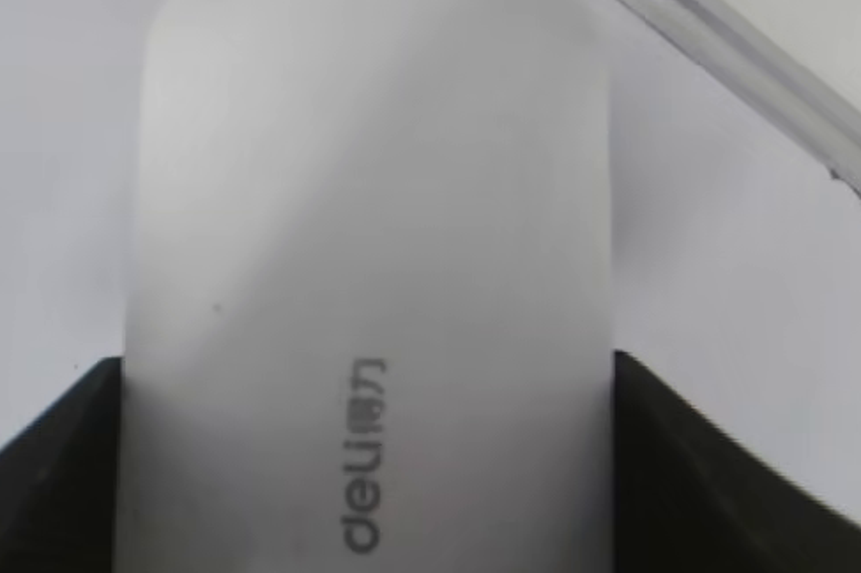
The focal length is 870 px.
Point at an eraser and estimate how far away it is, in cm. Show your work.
Location: (366, 193)
Opposite edges: (126, 320), (610, 320)
Apparent span = 610 - 126 = 484 px
Actual span ≈ 5.8 cm
Distance from the camera = focal length * actual span / apparent span = 870 * 5.8 / 484 = 10.4 cm
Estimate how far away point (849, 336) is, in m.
0.27
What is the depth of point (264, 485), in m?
0.10
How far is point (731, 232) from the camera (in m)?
0.26
